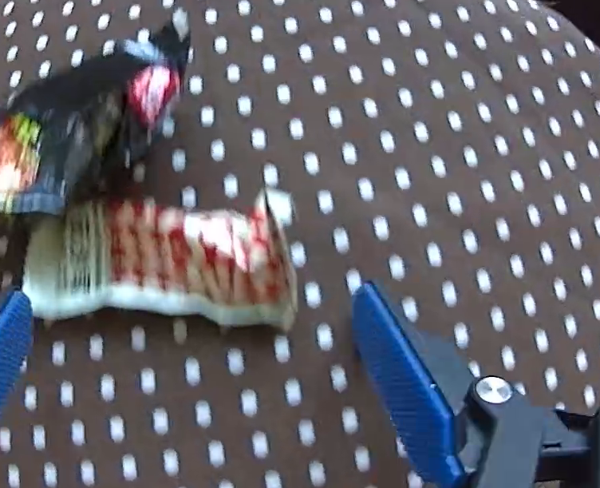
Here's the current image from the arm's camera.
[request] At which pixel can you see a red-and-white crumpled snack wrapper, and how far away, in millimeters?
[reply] (166, 261), 122 mm
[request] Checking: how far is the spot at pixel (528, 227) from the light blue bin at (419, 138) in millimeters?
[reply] I can't find the light blue bin in this picture.
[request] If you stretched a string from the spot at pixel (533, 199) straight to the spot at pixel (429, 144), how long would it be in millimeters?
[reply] 38 mm
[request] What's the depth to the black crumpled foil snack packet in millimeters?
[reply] 117 mm
